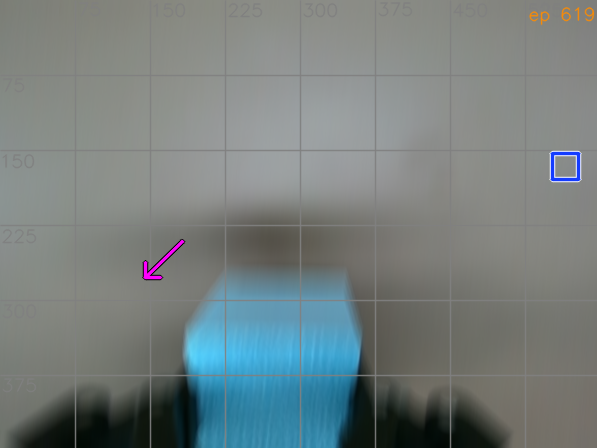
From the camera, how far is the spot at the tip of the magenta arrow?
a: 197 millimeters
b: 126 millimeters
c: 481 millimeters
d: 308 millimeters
a
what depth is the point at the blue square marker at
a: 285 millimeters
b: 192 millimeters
b
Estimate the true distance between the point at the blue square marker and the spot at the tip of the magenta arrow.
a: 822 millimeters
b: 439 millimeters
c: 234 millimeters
c
